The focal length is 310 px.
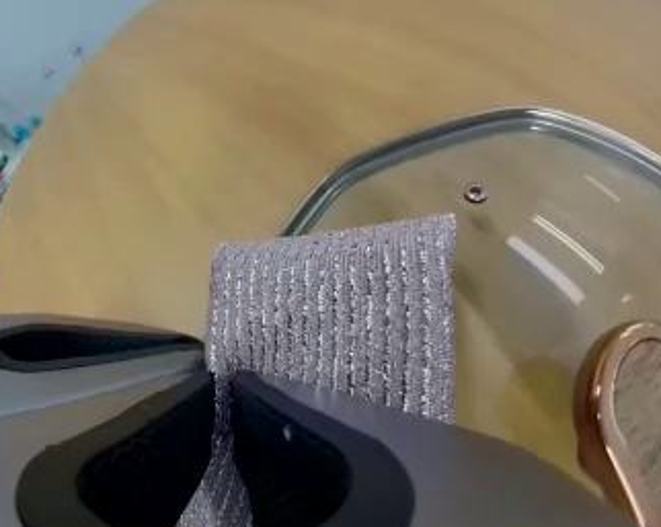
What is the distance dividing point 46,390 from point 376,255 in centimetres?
11.6

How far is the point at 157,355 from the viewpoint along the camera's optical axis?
0.101 meters

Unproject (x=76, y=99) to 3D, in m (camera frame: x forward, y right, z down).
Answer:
(0.265, -0.306, -0.209)

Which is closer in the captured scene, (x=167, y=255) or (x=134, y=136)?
(x=167, y=255)

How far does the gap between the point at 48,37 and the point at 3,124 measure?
0.946 metres

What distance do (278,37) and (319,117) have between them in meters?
0.118

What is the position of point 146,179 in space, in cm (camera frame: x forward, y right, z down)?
(19.4, -13.3, -6.2)

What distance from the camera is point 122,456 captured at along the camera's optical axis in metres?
0.054

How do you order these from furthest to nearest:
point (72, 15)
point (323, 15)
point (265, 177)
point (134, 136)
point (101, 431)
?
point (72, 15) → point (323, 15) → point (134, 136) → point (265, 177) → point (101, 431)

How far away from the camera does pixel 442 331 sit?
0.372 ft

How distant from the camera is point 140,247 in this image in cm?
17.4

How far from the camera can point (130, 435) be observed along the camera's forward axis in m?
0.059

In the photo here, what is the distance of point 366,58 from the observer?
20.8 centimetres

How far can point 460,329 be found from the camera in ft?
0.460

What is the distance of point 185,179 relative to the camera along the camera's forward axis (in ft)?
0.619

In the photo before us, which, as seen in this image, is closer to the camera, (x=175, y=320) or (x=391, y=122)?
(x=175, y=320)

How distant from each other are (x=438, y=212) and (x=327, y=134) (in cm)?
8.2

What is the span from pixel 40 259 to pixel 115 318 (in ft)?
0.388

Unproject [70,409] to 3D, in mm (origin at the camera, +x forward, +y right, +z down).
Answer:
(63, -68, 45)

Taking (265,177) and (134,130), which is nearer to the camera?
(265,177)

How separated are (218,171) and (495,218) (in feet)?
0.531

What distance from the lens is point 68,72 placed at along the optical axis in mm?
1243

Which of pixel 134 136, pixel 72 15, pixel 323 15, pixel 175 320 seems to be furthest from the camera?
pixel 72 15
